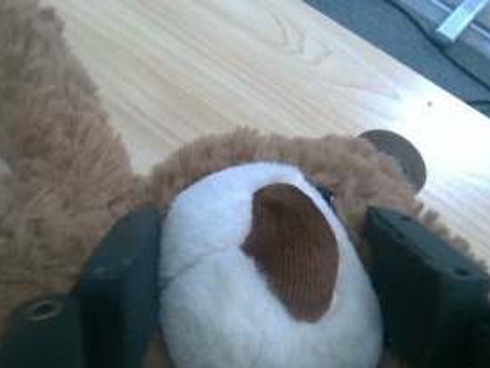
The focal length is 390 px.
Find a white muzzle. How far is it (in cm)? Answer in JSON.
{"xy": [252, 320], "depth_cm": 8.2}
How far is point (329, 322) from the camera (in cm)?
8.4
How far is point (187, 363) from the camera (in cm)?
8.3
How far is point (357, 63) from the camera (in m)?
0.271
